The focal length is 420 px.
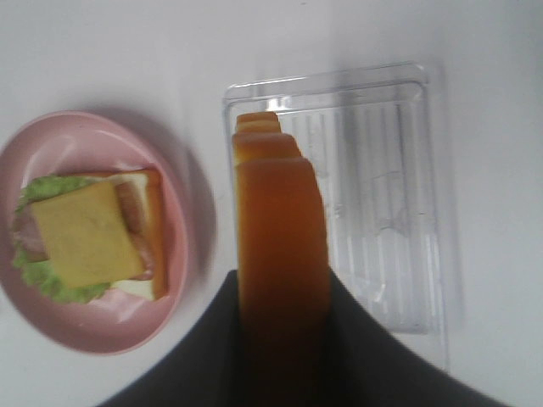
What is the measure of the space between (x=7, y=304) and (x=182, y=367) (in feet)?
1.451

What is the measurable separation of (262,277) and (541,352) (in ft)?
0.980

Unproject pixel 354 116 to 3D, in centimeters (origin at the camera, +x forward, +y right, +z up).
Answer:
(31.4, 6.1, 5.3)

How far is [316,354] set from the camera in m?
0.086

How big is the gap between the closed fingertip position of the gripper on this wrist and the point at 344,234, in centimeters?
21.2

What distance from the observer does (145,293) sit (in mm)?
351

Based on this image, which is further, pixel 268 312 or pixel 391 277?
pixel 391 277

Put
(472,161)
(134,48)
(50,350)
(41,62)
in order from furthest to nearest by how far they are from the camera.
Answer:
(50,350) → (41,62) → (134,48) → (472,161)

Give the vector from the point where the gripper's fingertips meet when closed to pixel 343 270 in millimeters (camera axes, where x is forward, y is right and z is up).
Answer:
(207, 55, -32)

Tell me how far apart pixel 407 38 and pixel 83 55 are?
0.269 metres

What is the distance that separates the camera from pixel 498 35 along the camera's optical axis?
28.5cm

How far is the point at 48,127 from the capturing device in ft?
1.201

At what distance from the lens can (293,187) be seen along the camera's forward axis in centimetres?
8.4

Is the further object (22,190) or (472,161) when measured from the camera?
(22,190)

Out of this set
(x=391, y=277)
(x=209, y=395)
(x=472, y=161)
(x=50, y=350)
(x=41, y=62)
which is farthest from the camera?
(x=50, y=350)

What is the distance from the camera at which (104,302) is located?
38.6 centimetres

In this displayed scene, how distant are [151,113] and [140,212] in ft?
0.280

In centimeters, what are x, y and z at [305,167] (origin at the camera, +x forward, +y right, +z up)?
(8.8, 0.7, 0.4)

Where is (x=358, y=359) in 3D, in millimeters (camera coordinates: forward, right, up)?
(73, 15, -29)

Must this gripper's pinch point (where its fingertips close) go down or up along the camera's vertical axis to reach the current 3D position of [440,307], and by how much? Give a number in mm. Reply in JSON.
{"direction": "down", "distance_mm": 55}

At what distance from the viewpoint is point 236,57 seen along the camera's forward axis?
0.335 m

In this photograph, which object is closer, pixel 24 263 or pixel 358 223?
pixel 358 223

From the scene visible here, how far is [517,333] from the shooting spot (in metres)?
0.297

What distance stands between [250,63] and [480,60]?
164 millimetres

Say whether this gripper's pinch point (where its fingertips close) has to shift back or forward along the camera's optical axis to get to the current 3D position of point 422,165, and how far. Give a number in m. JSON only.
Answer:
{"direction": "forward", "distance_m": 0.184}

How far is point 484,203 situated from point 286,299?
25.9 centimetres

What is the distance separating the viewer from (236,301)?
96 millimetres
